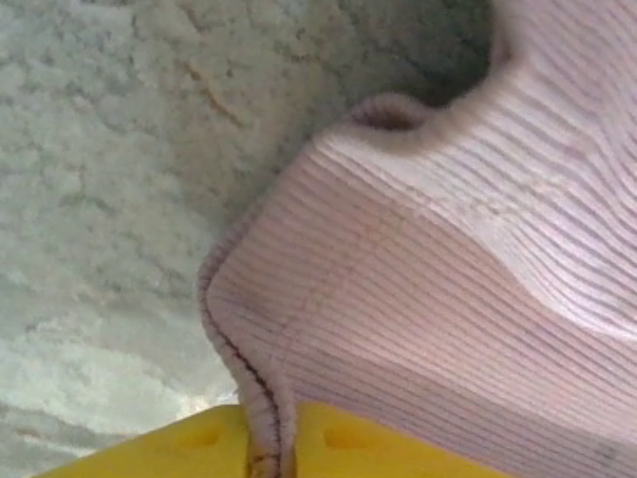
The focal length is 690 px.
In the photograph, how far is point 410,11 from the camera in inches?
2.91

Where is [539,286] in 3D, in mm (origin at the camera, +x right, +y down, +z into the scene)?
(29, 6, 95)

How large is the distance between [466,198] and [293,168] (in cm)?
2.1

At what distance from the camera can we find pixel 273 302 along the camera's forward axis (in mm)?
92

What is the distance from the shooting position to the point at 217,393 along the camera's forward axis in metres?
0.115

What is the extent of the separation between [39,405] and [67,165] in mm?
50

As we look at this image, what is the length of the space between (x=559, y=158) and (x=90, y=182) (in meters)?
0.056

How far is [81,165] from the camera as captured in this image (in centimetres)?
8.2

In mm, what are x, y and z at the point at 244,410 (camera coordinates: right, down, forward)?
(-9, 21, 87)

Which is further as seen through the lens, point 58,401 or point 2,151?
point 58,401

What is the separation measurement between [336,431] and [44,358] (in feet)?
0.162

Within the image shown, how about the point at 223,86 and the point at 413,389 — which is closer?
the point at 223,86

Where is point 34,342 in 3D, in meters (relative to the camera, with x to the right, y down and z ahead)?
(-0.043, 0.016, 0.102)

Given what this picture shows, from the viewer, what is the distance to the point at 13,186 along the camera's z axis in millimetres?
82

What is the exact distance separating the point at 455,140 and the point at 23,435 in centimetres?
8.9

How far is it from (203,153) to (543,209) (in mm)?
41

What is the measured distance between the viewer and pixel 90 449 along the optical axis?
12.2cm

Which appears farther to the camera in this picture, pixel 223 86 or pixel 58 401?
pixel 58 401

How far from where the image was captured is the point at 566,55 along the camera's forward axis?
0.241 feet

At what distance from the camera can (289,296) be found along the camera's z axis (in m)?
0.092

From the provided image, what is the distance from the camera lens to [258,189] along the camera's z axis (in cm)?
8.8
